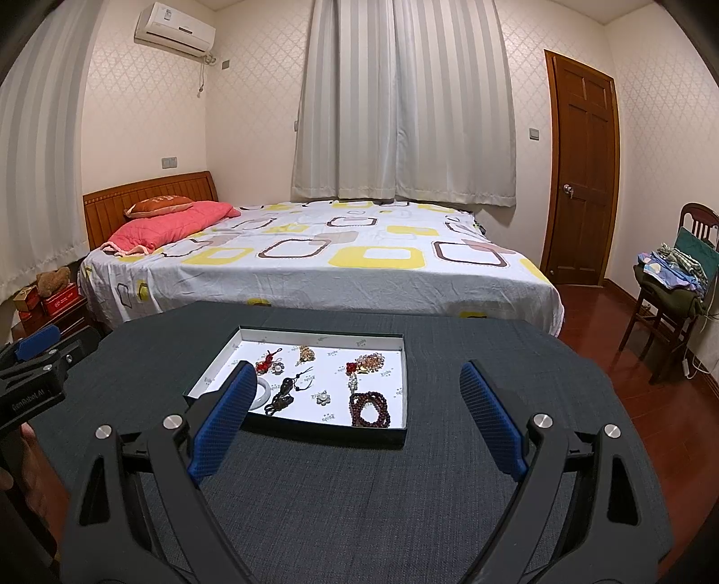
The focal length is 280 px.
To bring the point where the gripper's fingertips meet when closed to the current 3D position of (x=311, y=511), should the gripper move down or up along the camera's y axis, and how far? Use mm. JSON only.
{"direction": "down", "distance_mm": 206}

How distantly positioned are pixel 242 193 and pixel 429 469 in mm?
2410

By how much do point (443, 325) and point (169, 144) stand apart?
7.550 feet

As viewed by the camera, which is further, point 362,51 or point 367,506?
point 362,51

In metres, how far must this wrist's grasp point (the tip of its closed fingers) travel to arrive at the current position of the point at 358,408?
0.277

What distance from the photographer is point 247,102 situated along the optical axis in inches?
71.30

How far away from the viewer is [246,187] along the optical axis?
2.123 meters

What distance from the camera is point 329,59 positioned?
1.542 m

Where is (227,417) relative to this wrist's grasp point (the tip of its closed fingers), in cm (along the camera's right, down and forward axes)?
(-4.9, 1.0, -4.4)

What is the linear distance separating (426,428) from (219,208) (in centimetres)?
177.3

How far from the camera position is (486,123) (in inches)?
61.58

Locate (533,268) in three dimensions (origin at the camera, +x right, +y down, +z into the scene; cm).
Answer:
(52.3, -6.4, 71.2)

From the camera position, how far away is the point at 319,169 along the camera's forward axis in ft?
6.323

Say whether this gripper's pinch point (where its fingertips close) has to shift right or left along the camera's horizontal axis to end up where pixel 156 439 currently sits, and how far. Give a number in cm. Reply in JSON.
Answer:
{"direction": "left", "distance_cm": 6.3}

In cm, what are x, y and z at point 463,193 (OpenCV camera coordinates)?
(75.2, -69.0, 179.7)

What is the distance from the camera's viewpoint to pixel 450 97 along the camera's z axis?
1.525 metres

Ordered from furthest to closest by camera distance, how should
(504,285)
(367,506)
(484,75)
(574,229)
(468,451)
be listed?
(574,229) > (484,75) > (504,285) > (468,451) > (367,506)

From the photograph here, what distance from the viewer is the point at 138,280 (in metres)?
0.838

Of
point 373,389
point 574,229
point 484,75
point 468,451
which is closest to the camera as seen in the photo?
point 468,451

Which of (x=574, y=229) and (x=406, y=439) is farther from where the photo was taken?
(x=574, y=229)

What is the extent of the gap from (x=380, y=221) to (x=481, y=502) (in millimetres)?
1235

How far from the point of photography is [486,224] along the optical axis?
6.291ft

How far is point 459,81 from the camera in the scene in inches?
57.41

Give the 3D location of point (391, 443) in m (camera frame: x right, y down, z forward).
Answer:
(0.041, 0.195, 0.313)

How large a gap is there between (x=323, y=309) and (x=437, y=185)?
1.494 meters

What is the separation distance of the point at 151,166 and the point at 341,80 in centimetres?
152.9

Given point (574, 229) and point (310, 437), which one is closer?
point (310, 437)
